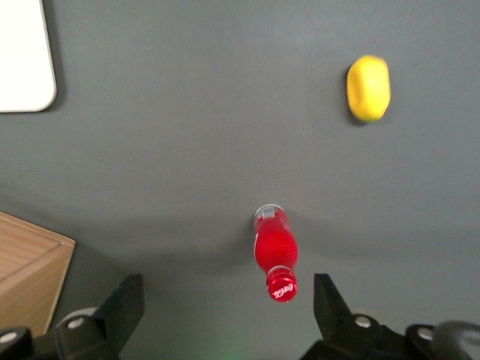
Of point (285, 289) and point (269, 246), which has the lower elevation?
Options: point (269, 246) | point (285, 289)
point (269, 246)

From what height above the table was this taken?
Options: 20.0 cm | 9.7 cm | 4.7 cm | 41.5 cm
41.5 cm

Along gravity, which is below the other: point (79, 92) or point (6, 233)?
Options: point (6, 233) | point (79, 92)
point (79, 92)

